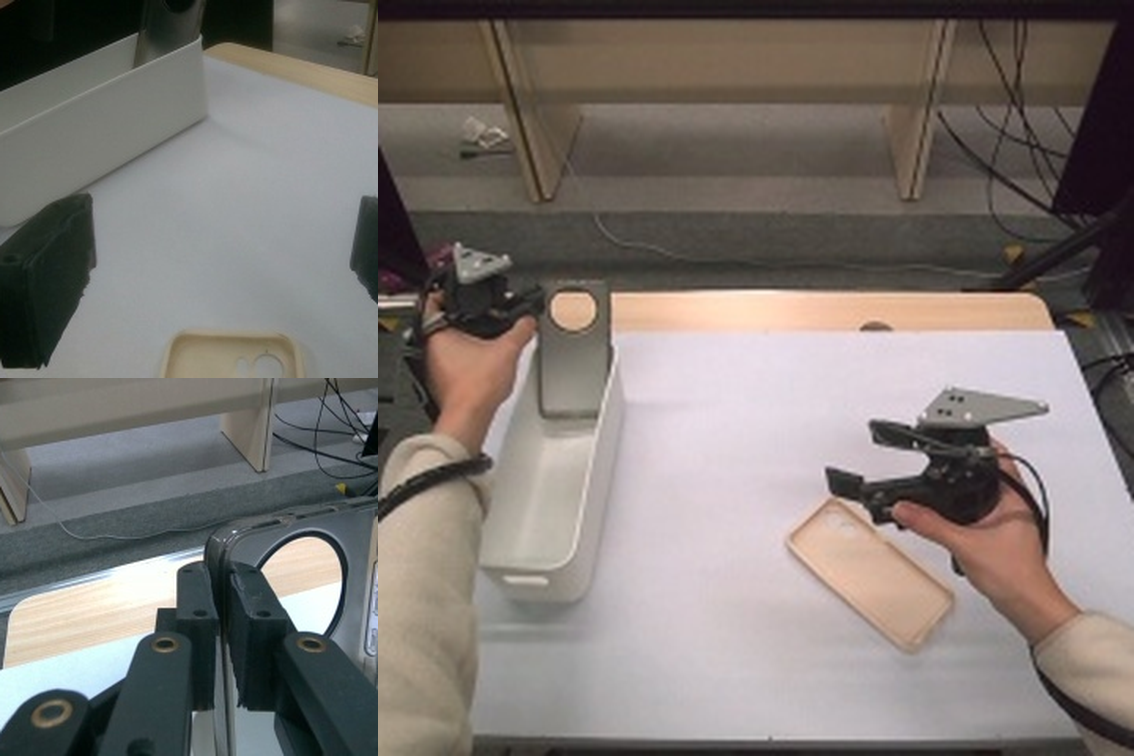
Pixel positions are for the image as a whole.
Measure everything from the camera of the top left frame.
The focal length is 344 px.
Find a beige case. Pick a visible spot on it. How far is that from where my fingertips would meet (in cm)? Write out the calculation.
Where the fingertips would meet: pixel (218, 209), depth ~ 11.2 cm
Beige case: pixel (229, 358), depth ~ 20.9 cm
Forward = object depth - fingertip depth = 20.9 - 11.2 = 9.7 cm
Right of the fingertips ~ 1.4 cm
Down from the fingertips ~ 9.7 cm
Distance = sqrt(forward**2 + right**2 + down**2) = sqrt(9.7**2 + 1.4**2 + 9.7**2) = 13.8 cm
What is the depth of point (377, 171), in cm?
30.3
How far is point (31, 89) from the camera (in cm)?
36.8
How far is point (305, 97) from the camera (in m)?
0.414
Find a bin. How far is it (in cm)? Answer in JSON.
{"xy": [72, 135], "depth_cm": 31.8}
